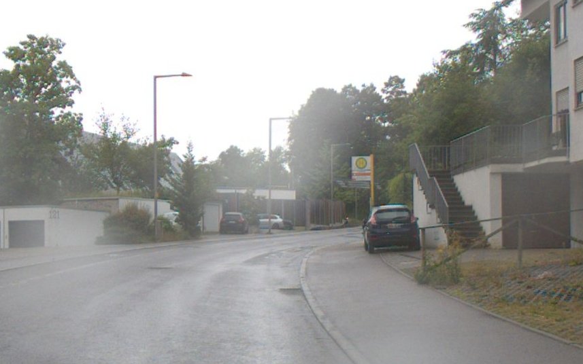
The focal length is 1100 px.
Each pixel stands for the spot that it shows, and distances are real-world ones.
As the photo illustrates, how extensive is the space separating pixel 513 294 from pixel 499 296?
29 cm

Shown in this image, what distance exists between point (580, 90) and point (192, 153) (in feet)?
111

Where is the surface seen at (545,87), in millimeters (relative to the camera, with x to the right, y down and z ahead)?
(9856, -3499, 44462)

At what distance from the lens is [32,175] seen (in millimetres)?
64938

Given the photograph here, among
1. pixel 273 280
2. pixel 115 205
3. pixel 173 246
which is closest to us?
pixel 273 280

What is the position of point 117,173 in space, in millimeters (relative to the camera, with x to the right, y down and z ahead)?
(-11594, -537, 72625)

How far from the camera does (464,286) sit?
21.2 meters

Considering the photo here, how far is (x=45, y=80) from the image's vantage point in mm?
66453

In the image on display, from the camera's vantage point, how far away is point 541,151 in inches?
1498

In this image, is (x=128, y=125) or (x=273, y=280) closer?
(x=273, y=280)

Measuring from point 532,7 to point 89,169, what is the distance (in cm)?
3596

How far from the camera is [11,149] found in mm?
63083

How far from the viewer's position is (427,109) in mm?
44730

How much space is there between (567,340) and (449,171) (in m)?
27.3

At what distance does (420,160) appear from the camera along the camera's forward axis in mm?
38977

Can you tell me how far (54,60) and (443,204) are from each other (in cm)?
3680

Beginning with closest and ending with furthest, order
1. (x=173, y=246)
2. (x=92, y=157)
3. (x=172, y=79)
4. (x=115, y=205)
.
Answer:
1. (x=173, y=246)
2. (x=172, y=79)
3. (x=115, y=205)
4. (x=92, y=157)

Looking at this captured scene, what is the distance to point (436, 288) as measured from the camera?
21250mm

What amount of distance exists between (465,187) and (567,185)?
3666 mm

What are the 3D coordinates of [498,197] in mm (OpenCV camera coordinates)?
(6308, 455, 34663)

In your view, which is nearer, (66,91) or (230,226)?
(66,91)

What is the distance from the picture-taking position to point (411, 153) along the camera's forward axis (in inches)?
1596

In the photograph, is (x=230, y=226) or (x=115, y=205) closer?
(x=115, y=205)
